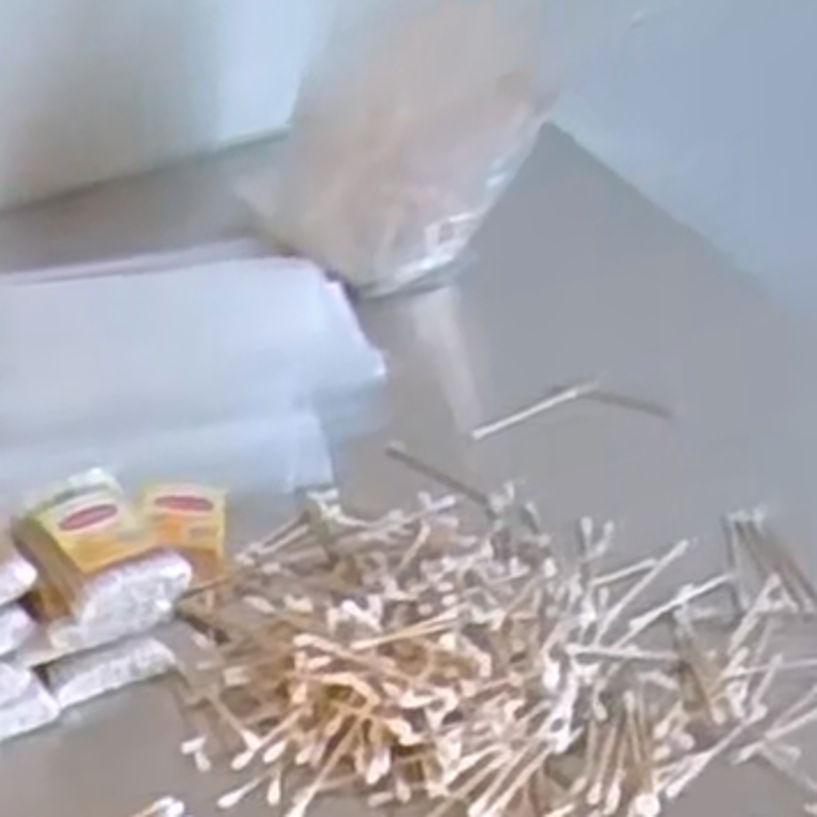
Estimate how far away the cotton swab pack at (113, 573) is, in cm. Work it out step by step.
Opposite edges: (82, 474), (134, 636)
True span ≈ 7.5 cm
Apparent span = sqrt((134 - 82)^2 + (636 - 474)^2) = 170 px
Focal length ≈ 1800 px
Depth = focal length * true span / apparent span = 1800 * 7.5 / 170 = 79.4 cm
